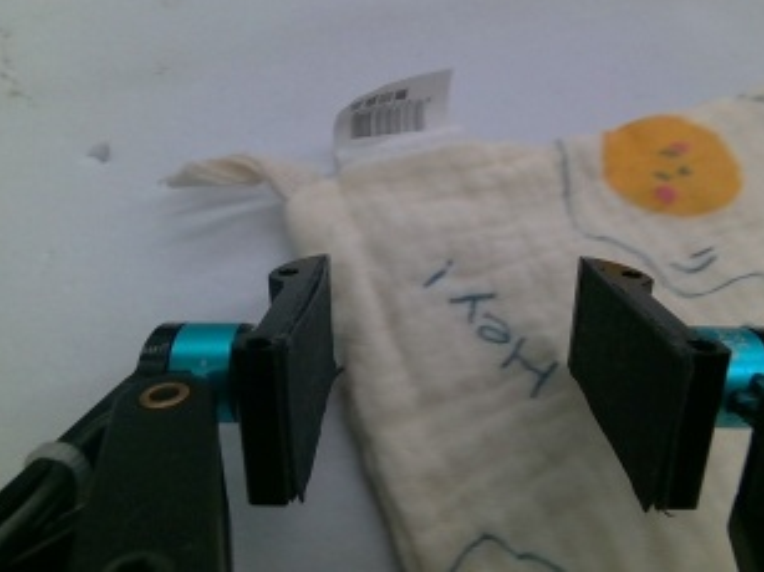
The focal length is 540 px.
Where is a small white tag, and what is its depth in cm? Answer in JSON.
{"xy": [391, 120], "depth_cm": 14.4}
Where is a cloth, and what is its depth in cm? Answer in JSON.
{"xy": [750, 195], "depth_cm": 14.1}
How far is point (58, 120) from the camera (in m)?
0.144
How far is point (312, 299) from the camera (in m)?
0.083
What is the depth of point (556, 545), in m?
0.096
